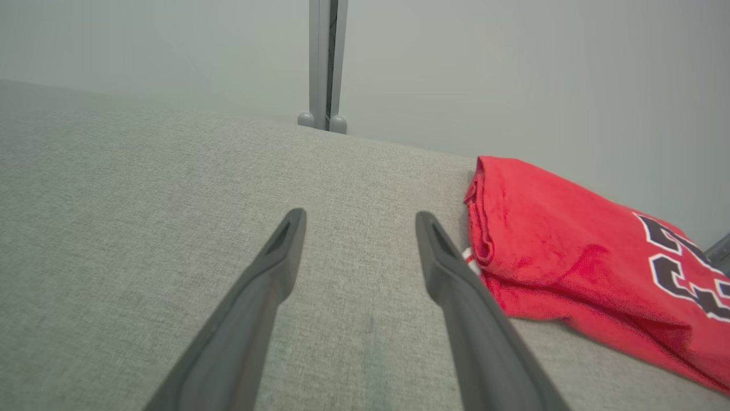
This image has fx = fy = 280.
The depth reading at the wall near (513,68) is 48 cm.
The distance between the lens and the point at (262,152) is 26 cm.
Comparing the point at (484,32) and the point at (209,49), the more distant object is the point at (209,49).
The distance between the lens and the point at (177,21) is 51 cm.
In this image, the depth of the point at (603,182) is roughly 58 cm.
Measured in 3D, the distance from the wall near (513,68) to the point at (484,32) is 8 cm.
